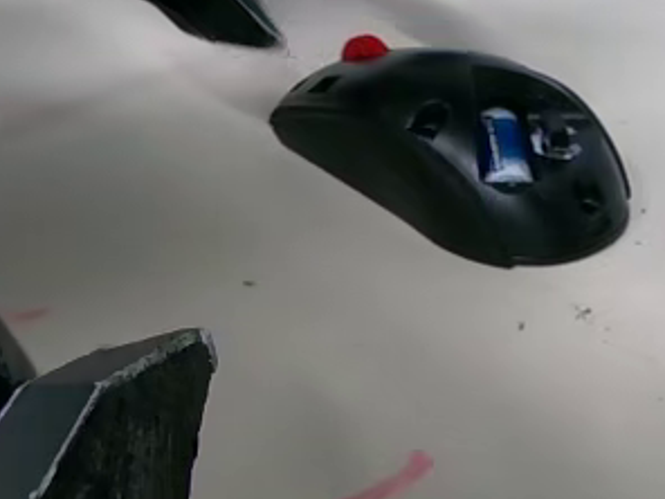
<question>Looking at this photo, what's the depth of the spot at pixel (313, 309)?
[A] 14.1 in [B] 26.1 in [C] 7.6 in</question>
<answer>[C] 7.6 in</answer>
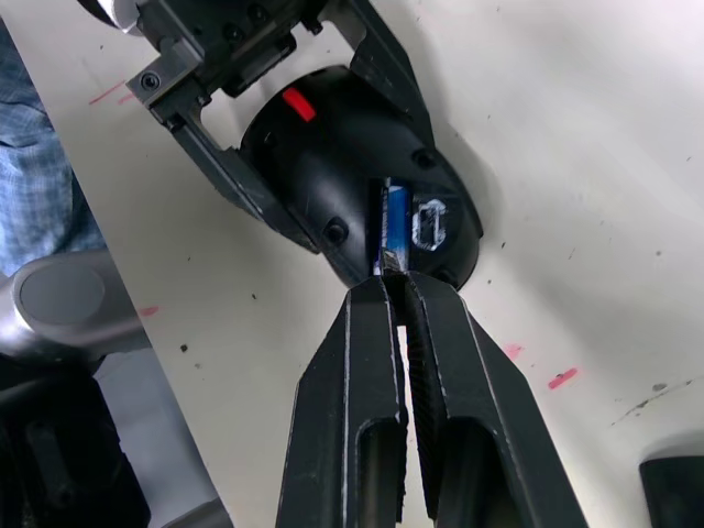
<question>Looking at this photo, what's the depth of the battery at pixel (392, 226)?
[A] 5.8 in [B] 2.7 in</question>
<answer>[A] 5.8 in</answer>
